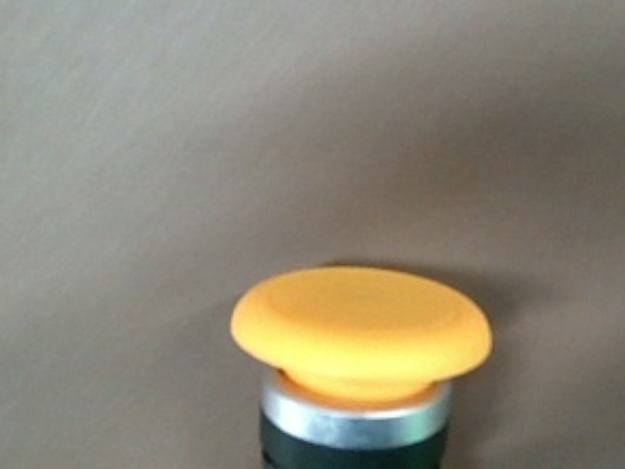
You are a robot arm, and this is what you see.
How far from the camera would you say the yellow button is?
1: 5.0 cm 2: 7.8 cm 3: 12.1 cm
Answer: 3
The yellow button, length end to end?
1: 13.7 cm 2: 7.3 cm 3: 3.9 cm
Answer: 3
